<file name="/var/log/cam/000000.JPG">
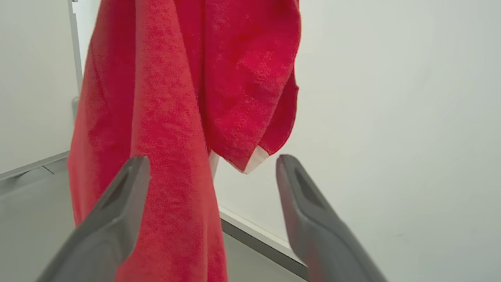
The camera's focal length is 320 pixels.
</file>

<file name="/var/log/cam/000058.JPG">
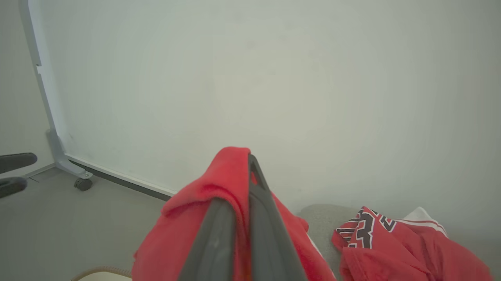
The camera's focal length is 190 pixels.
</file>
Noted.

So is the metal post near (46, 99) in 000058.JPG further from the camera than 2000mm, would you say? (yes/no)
no
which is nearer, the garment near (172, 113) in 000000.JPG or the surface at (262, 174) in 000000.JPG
the garment near (172, 113) in 000000.JPG
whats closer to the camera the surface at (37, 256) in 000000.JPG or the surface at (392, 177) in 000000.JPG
the surface at (392, 177) in 000000.JPG
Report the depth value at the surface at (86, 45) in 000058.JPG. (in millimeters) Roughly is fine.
637mm
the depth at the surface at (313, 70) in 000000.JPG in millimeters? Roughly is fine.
572mm
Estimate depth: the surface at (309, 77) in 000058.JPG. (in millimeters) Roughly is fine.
491mm
